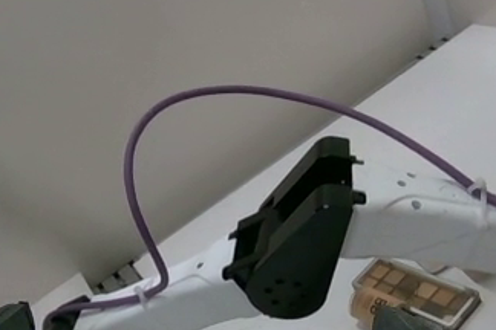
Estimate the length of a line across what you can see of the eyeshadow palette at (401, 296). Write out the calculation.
Actual span ≈ 12.1 cm
Endpoints: (352, 296), (478, 296)
Span in pixels = 478 - 352 = 126 px
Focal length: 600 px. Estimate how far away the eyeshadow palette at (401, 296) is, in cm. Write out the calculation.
Distance = focal length × actual span / span in pixels = 600 × 12.1 / 126 = 57.6 cm
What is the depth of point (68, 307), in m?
0.599
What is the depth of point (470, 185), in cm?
43.3
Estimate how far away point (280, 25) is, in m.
0.922
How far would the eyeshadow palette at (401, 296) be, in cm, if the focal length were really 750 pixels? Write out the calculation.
Distance = focal length × actual span / span in pixels = 750 × 12.1 / 126 = 72.0 cm
